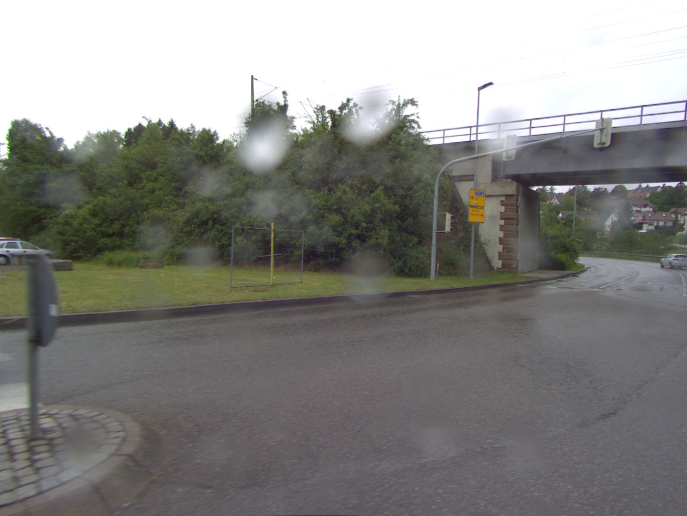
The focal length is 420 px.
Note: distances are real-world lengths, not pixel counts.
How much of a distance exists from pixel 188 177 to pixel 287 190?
8448 mm

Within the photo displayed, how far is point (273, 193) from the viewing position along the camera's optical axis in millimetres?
22651

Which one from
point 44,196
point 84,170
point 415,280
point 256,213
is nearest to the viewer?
point 415,280

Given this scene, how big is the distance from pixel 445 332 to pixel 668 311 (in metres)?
8.42

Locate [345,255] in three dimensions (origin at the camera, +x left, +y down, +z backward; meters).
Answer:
(-0.08, -0.11, -21.10)

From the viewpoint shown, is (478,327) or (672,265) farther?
(672,265)

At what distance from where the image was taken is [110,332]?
8.19m

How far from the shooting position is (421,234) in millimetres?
25520

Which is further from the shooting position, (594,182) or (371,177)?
(594,182)

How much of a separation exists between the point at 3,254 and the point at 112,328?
10.2ft

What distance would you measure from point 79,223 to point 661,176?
38943mm

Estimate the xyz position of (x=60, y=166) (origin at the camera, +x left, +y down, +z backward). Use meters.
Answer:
(20.91, -6.50, -30.14)

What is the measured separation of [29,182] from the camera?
31163 mm

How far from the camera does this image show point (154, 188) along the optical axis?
91.5 feet

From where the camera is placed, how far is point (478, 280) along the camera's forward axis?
70.2ft

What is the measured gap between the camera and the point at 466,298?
14.8 metres

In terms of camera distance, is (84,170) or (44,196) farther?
(84,170)

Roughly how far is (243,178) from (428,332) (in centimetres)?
1803

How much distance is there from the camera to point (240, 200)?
23.2 m

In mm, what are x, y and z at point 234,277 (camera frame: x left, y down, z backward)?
(4371, 728, -16618)

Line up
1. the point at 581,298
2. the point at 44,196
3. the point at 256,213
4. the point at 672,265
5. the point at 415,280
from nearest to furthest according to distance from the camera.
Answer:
1. the point at 581,298
2. the point at 415,280
3. the point at 256,213
4. the point at 44,196
5. the point at 672,265

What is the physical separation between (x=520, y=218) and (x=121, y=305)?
28.9 meters

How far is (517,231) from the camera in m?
30.5
